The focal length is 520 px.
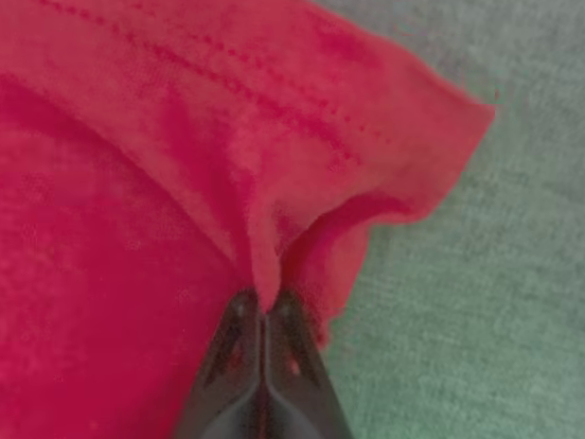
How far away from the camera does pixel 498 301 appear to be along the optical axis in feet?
0.270

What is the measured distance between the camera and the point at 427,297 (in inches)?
3.24

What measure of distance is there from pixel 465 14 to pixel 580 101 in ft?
0.072

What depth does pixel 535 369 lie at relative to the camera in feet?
0.271

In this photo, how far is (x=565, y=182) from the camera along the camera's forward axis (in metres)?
0.082

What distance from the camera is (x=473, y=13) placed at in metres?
0.083

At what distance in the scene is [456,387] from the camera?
0.084m

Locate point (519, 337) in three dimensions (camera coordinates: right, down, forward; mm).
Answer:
(35, 19, 83)

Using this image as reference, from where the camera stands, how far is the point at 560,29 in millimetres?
83

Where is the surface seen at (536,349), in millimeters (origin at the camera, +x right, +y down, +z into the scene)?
(38, 20, 83)

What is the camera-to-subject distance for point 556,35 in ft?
0.272

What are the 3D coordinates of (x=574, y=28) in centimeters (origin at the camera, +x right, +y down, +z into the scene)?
(4.3, -2.9, 8.3)

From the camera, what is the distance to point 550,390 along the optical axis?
0.082 m
